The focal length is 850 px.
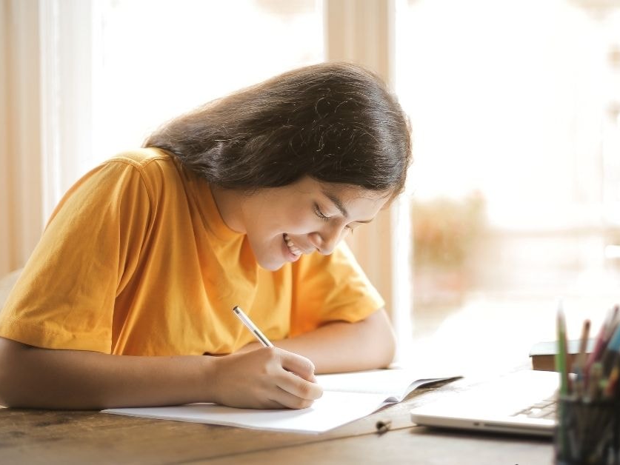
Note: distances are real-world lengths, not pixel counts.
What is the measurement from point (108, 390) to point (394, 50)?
4.34ft

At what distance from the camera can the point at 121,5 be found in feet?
8.10

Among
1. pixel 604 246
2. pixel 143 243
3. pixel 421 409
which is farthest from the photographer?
pixel 604 246

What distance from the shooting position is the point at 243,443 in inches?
40.2

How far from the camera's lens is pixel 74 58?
2409 millimetres

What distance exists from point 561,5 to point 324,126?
1148 millimetres

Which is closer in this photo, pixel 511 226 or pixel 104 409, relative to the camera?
pixel 104 409

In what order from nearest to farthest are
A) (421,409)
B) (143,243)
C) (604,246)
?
1. (421,409)
2. (143,243)
3. (604,246)

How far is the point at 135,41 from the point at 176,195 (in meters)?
1.12

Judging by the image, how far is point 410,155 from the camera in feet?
5.02

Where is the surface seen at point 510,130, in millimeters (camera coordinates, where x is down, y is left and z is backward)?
(-276, -541, -2267)

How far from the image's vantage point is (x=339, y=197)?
4.59ft

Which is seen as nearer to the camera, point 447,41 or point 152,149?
point 152,149

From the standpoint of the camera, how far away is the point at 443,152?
7.47 feet

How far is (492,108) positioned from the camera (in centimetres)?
227

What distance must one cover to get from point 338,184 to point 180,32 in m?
1.22

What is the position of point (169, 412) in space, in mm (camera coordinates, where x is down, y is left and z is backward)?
(254, 198, -1204)

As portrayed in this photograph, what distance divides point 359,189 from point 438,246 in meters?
0.94

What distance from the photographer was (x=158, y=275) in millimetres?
1472

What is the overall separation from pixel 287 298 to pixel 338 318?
113 millimetres

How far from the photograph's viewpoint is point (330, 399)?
1283 millimetres

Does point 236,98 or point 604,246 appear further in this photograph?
point 604,246

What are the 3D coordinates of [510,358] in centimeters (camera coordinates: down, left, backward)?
(35, -55, -230)
